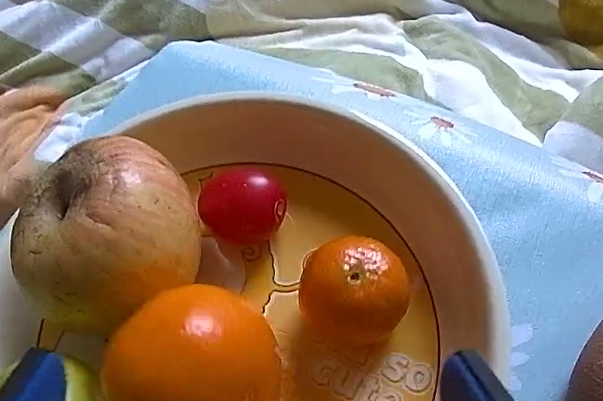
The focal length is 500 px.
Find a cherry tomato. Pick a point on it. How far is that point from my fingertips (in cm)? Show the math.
Where the fingertips would meet: at (253, 358), depth ≈ 12.9 cm
Cherry tomato: at (240, 203), depth ≈ 18.9 cm
Ahead = object depth − fingertip depth = 18.9 − 12.9 = 6.0 cm
Right of the fingertips ≈ -0.4 cm
Down from the fingertips ≈ -4.3 cm
Straight-line distance = √(ahead² + right² + down²) = √(6.0² + (-0.4)² + (-4.3)²) = 7.4 cm
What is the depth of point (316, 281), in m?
0.161
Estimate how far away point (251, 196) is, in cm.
18.8
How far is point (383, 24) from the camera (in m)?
0.512
